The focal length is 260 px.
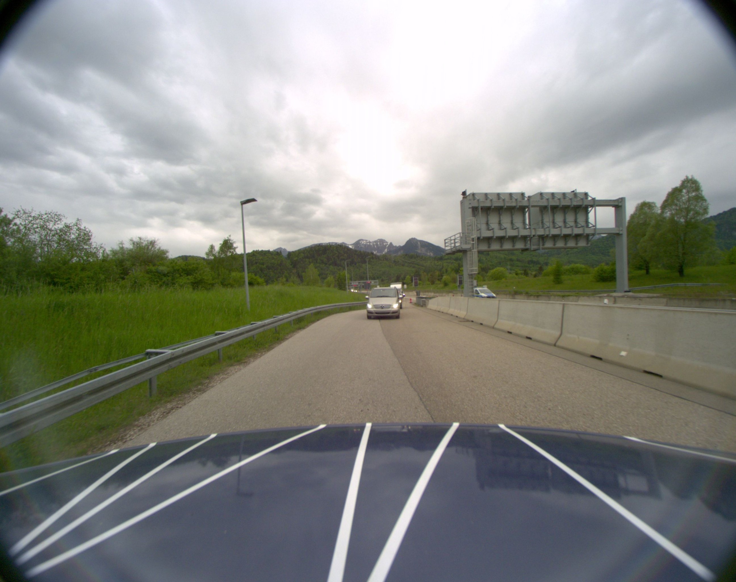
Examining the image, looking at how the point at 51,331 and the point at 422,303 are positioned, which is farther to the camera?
the point at 422,303

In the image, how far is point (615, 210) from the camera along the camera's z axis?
23463 mm

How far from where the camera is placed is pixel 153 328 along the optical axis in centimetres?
739

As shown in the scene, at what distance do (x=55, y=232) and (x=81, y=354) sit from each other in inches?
595

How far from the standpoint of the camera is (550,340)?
713cm

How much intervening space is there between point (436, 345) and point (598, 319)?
3.79 metres

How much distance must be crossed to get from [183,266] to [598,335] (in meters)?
22.6

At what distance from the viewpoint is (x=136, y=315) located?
285 inches

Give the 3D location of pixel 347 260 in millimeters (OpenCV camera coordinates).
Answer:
(-3563, -5577, 43098)

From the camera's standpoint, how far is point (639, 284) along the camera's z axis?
1599 inches

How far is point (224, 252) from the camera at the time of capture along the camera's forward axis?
49.0m

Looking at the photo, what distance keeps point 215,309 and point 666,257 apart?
5818cm

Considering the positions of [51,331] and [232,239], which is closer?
[51,331]

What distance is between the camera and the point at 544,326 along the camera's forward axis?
24.2ft

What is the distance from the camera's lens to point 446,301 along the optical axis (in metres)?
18.1

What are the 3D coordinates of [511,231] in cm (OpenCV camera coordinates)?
(1187, -520, 2156)

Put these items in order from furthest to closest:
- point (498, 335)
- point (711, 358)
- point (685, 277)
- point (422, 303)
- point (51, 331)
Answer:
point (685, 277) → point (422, 303) → point (498, 335) → point (51, 331) → point (711, 358)

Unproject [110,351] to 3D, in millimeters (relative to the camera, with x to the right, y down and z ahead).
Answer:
(-5500, 1214, 5476)

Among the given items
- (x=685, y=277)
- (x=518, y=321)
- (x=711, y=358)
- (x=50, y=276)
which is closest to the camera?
(x=711, y=358)

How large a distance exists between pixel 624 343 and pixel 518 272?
76.7 meters

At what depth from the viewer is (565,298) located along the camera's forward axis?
28.3 meters

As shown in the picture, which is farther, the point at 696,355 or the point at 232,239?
the point at 232,239

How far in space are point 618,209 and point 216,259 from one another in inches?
2212
